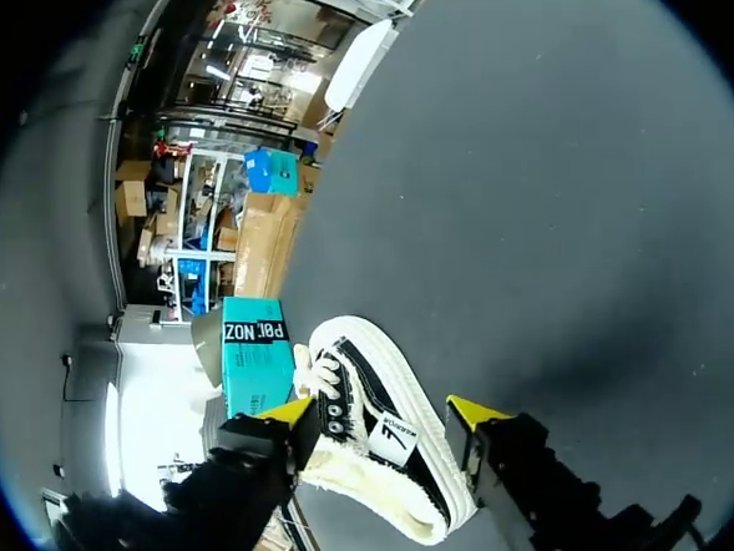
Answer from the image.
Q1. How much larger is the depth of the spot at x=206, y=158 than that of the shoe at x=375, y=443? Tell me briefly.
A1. 71.1 inches more distance.

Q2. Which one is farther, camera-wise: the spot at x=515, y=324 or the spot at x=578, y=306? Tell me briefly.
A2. The spot at x=515, y=324 is further.

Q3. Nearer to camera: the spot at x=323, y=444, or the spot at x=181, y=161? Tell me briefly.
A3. The spot at x=323, y=444 is closer.

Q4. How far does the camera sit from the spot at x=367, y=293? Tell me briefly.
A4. It's 11.9 inches away.

